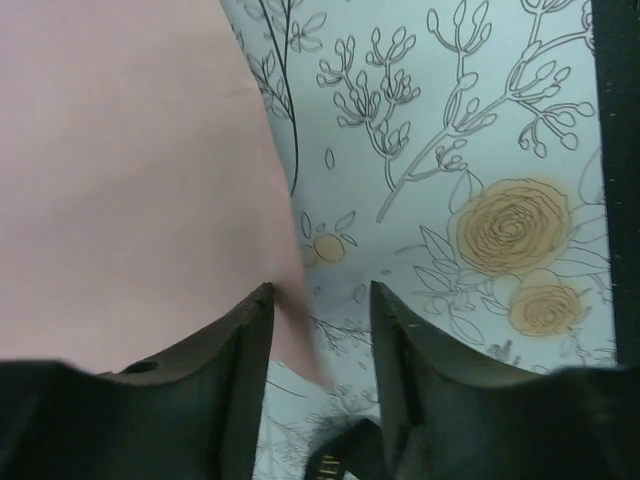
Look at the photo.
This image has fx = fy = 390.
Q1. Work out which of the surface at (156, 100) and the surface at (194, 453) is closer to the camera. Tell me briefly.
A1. The surface at (194, 453), by the look of it.

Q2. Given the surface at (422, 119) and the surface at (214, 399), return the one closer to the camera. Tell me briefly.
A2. The surface at (214, 399) is closer.

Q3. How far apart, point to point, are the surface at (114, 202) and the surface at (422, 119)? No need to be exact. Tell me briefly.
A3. It comes to 12cm.

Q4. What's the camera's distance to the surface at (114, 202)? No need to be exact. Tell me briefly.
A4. Maybe 15cm.

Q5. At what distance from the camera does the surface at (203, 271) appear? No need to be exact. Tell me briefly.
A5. Its depth is about 16cm.

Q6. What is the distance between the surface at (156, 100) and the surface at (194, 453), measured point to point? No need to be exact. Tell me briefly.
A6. 11cm or so.

